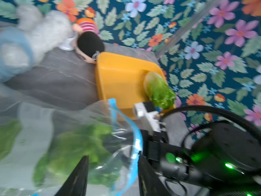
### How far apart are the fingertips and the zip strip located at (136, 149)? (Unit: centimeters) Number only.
9.3

